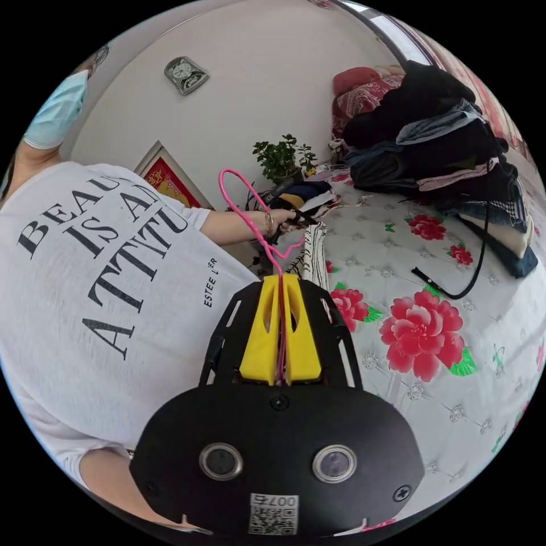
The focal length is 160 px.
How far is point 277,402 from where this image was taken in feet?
0.149

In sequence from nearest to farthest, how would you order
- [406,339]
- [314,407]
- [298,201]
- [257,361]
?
[314,407]
[257,361]
[406,339]
[298,201]

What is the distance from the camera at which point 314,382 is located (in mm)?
57

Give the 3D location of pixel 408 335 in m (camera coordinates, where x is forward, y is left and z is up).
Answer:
(0.216, -0.255, -0.108)

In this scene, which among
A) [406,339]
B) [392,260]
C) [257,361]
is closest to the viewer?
[257,361]

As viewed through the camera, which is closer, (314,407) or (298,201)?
(314,407)

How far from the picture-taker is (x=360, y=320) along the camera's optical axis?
29.4 centimetres

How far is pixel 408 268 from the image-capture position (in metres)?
0.292

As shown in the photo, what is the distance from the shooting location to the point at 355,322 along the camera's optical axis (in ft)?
0.975

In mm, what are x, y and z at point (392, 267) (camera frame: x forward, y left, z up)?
(320, -294, 24)

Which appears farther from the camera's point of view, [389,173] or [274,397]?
[389,173]

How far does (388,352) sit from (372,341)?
0.126 feet

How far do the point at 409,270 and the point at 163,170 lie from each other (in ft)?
5.416

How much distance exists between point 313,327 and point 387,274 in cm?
35.3

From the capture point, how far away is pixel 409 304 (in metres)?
0.248

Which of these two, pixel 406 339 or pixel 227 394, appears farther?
pixel 406 339

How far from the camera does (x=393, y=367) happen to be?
0.659 feet

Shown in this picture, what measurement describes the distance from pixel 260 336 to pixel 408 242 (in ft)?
1.549

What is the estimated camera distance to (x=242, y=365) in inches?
2.41

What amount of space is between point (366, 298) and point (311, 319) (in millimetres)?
306

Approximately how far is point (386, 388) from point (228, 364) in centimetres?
28.9

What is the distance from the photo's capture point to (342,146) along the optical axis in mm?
838

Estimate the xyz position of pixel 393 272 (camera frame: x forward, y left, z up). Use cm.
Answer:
(31.1, -29.1, 1.2)
